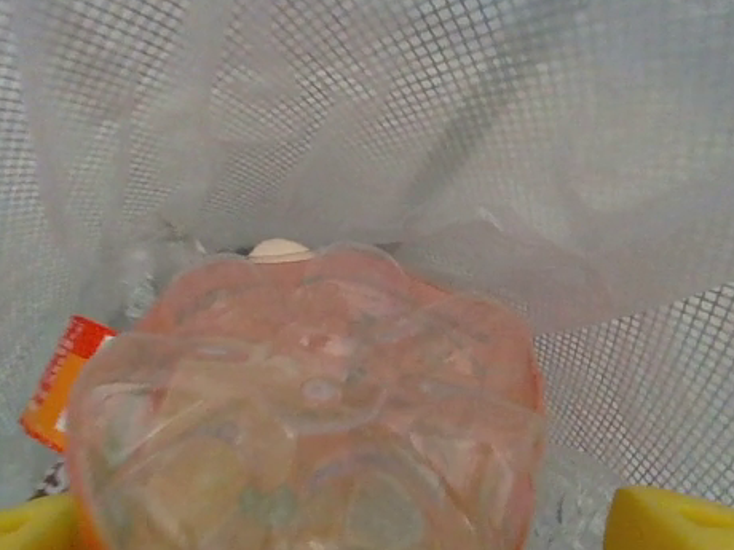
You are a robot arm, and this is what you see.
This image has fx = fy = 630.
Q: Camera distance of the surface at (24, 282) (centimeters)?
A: It's 19.5 centimeters away.
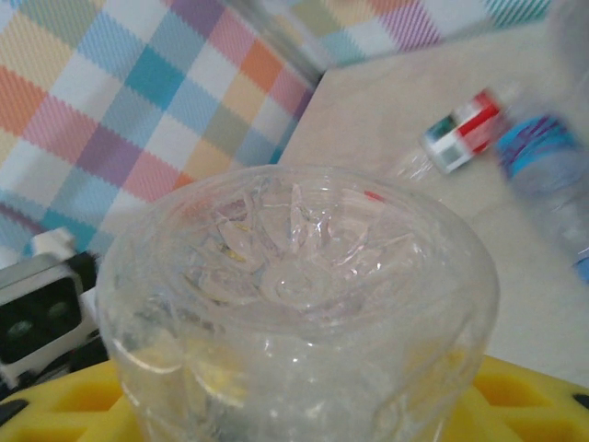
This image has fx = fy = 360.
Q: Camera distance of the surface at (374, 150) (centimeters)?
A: It's 61.3 centimeters away.
